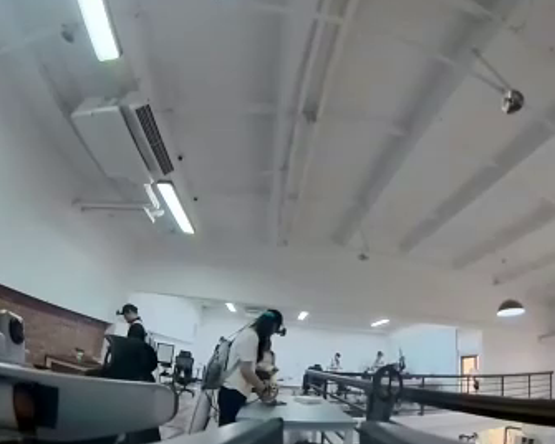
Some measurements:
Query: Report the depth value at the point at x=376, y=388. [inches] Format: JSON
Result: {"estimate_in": 33}
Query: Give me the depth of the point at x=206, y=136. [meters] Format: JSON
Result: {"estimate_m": 3.17}
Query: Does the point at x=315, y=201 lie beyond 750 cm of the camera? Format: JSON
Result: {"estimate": false}
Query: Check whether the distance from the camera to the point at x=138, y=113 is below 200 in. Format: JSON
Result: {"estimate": true}
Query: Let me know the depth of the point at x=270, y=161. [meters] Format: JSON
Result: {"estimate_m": 3.44}
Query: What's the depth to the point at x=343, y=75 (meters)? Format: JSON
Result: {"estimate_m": 2.46}
